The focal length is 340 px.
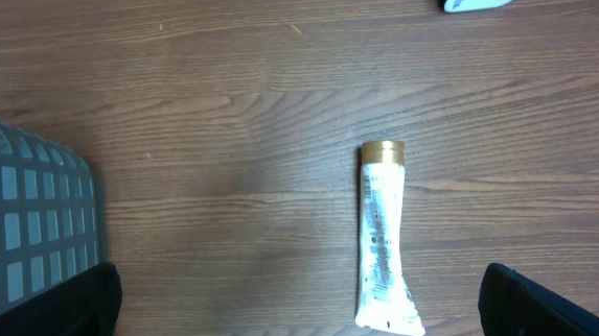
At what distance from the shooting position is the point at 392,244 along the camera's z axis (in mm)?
364

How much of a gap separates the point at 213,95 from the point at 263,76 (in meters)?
0.07

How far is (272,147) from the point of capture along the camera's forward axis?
1.370 feet

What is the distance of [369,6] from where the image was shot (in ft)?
1.42

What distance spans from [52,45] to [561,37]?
0.65 metres

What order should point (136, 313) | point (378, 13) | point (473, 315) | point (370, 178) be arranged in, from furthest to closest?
1. point (378, 13)
2. point (136, 313)
3. point (370, 178)
4. point (473, 315)

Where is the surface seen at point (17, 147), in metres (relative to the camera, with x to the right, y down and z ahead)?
(-0.223, -0.016, 0.263)

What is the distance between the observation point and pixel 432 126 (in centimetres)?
42.0

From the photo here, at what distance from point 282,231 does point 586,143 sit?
0.39 m

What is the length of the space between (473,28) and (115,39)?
1.504 feet

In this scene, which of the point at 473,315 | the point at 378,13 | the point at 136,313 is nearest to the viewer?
the point at 473,315

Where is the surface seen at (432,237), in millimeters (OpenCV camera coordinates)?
(159, 83, 410)

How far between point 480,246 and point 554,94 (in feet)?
0.70

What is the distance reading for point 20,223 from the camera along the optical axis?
0.25 metres

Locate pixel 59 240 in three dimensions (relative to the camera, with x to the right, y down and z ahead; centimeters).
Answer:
(-21.7, 6.6, 30.2)

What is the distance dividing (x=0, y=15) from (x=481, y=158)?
642 mm

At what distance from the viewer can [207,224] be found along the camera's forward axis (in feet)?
1.35

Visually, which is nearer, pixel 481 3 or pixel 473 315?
pixel 473 315

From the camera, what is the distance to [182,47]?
0.43 metres

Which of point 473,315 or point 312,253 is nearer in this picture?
point 473,315

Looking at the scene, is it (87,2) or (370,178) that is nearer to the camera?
(370,178)

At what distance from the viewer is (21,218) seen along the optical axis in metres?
0.26

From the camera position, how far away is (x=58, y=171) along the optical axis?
0.31 metres
